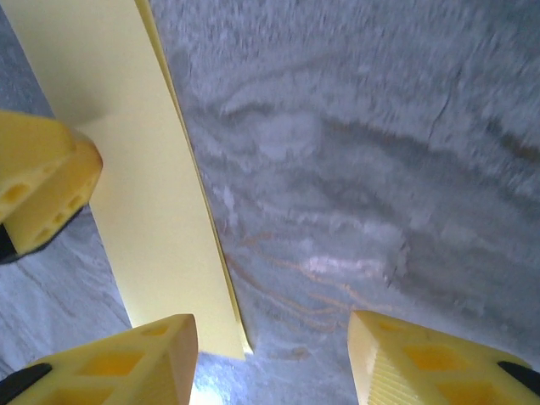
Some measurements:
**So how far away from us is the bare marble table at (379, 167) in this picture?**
~0.093 metres.

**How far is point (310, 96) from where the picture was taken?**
~0.098 metres.

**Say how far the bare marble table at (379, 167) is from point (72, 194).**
~0.152 metres.

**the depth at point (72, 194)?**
~0.168 metres.

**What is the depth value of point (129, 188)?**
~0.167 metres.

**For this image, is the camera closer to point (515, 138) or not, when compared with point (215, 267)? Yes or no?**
Yes.

